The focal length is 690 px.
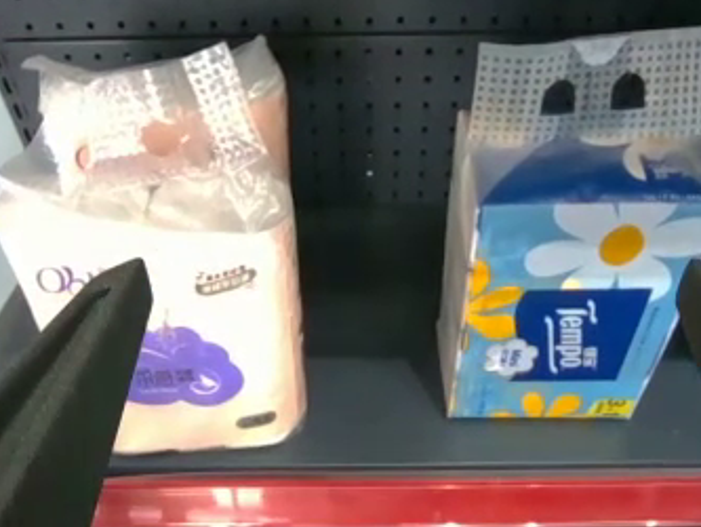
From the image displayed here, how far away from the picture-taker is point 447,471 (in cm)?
47.1

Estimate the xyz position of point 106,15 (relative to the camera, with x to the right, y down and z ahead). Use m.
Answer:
(-0.189, -0.192, 0.550)

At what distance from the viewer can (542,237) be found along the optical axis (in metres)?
0.376

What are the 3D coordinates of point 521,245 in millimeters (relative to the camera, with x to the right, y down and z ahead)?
(94, -9, 380)

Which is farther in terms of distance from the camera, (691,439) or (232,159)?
(691,439)

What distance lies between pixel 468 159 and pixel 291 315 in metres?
0.140

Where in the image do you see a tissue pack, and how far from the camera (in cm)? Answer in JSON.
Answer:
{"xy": [592, 275], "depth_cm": 39.5}

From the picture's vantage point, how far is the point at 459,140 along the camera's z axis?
16.47 inches

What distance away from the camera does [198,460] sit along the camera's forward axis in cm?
47.0

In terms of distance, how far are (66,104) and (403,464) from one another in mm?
329

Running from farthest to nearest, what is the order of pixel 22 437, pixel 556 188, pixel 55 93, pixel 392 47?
1. pixel 392 47
2. pixel 55 93
3. pixel 556 188
4. pixel 22 437

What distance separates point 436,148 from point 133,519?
1.297 ft

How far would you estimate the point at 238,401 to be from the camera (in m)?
0.442

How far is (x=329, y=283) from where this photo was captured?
59.5cm

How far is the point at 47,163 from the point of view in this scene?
1.282ft

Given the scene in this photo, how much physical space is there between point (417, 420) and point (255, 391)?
129mm

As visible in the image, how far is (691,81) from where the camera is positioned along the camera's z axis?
381 millimetres

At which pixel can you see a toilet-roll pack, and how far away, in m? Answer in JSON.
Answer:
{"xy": [161, 245], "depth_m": 0.371}

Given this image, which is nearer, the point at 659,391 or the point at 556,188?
the point at 556,188
